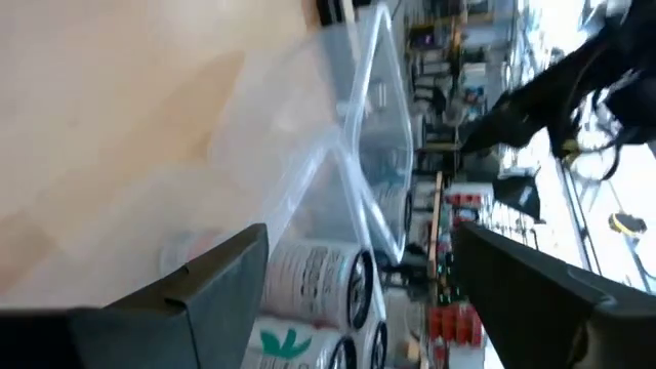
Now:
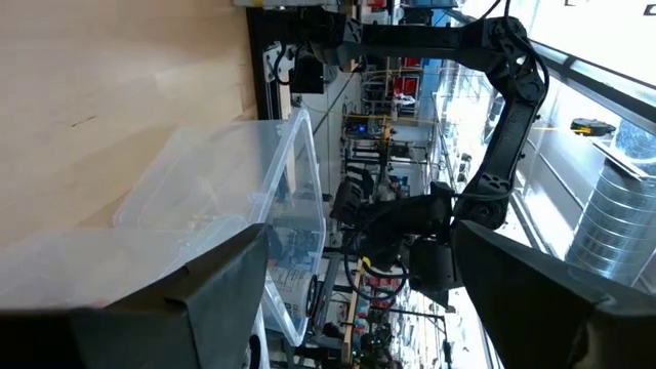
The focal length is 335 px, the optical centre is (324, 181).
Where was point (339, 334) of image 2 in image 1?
[424, 252]
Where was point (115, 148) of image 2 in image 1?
[194, 82]
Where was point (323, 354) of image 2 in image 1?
[408, 270]
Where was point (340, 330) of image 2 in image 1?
[424, 249]
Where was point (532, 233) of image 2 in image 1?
hidden
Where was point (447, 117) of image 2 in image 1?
[530, 8]
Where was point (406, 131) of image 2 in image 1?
[479, 32]
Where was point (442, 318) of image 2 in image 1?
[531, 230]
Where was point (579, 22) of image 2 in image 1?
out of view
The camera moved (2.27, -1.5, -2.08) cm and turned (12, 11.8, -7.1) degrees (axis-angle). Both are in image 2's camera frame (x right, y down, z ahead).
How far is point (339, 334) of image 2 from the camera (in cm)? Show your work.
Match in image 1: (424, 252)
Lens distortion: small
With the camera's turn undone = (424, 252) rotated by (-12, -11.8, 7.1) degrees = (342, 334)
Shift in x = 342 - 339 = 3 px, too small to triangulate
Depth by eye ≈ 315.4 cm
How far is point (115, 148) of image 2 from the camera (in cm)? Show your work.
Match in image 1: (194, 82)
Lens distortion: small
With the camera's turn undone = (194, 82) rotated by (-12, -11.8, 7.1) degrees = (125, 128)
Shift in y = 128 - 148 = -20 px
Pixels from centre = 128 - 181 = -53 px
Depth = (focal length × move down - pixels from centre × move ahead) / shift = (335 × (-1.5) - (-53) × (-2.08)) / (-20) = (-502.5 - 110.24) / (-20) = -612.74 / (-20) = 30.6 cm
